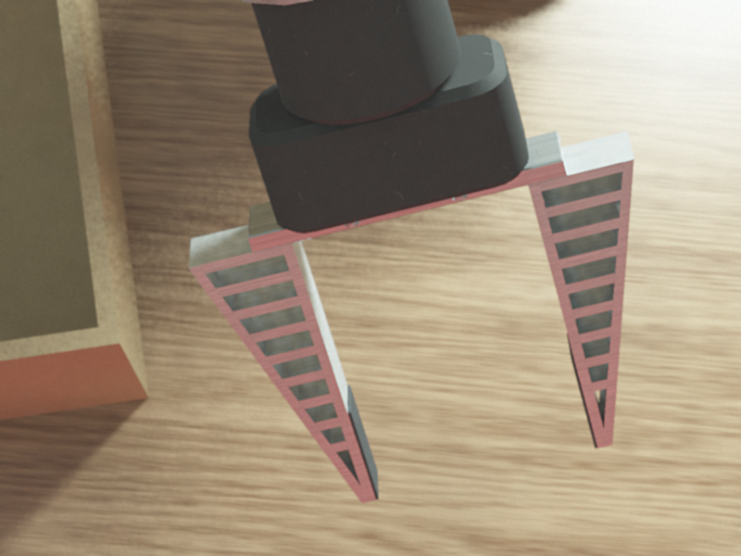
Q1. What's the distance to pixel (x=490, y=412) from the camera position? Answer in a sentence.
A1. Pixel (x=490, y=412) lies at roughly 109.7 centimeters from the camera.

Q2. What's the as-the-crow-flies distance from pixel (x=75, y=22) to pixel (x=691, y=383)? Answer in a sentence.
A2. The distance separating pixel (x=75, y=22) and pixel (x=691, y=383) is roughly 31.8 centimeters.

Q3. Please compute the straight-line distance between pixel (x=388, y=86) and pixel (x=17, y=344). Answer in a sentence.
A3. From pixel (x=388, y=86) to pixel (x=17, y=344) it is 31.7 centimeters.

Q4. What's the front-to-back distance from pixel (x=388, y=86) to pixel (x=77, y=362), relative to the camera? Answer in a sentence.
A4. The depth gap between pixel (x=388, y=86) and the farther pixel (x=77, y=362) is 29.2 centimeters.

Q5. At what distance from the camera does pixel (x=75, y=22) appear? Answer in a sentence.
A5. The range from the camera to pixel (x=75, y=22) is 101.4 centimeters.

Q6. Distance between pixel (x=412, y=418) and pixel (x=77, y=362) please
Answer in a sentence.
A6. Pixel (x=77, y=362) lies at a distance from pixel (x=412, y=418) of about 16.8 centimeters.

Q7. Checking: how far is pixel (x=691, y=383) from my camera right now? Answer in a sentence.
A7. The camera sees pixel (x=691, y=383) at a depth of 109.9 centimeters.

